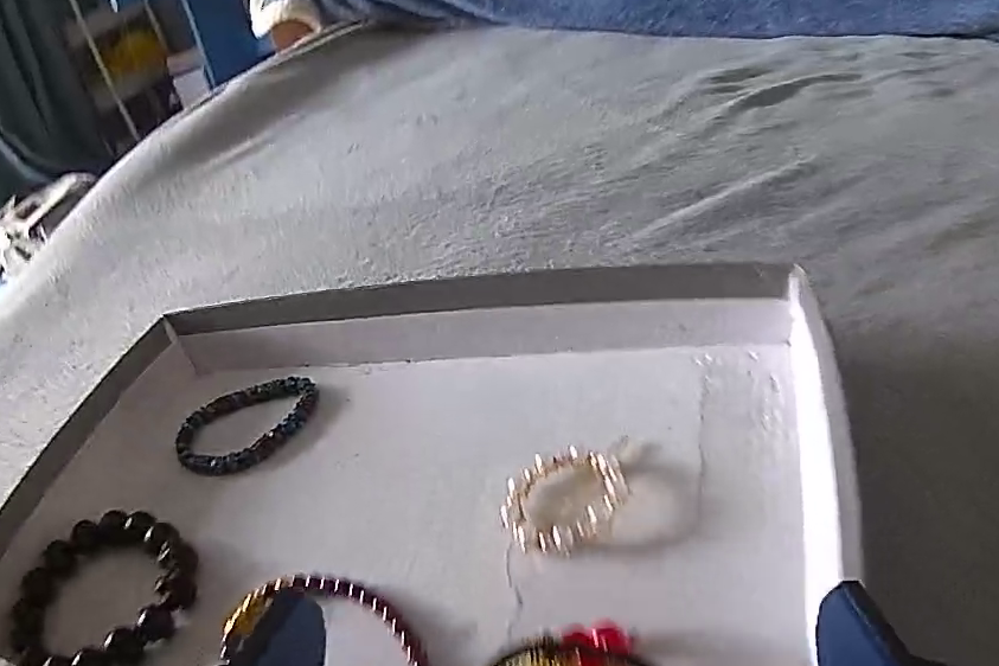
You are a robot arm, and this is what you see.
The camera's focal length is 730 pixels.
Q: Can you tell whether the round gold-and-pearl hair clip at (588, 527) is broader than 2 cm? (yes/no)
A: yes
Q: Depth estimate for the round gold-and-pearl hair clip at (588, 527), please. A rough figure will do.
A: 22 cm
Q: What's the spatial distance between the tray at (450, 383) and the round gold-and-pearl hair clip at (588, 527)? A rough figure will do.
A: 10 cm
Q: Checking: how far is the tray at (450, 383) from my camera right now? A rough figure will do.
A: 29 cm
